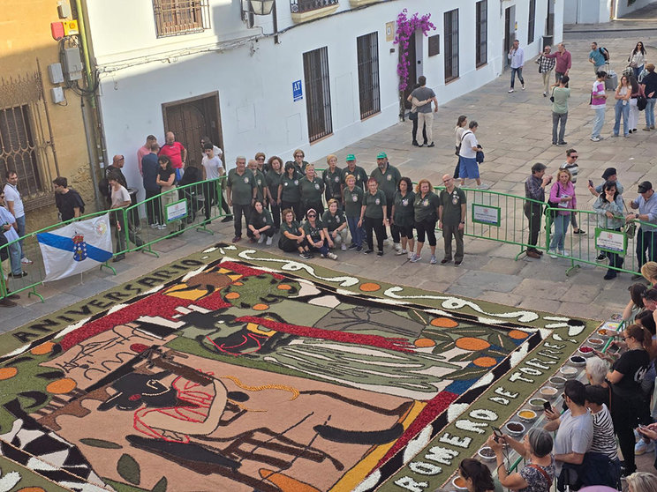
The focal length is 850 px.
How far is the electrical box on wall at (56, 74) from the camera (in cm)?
1440.6
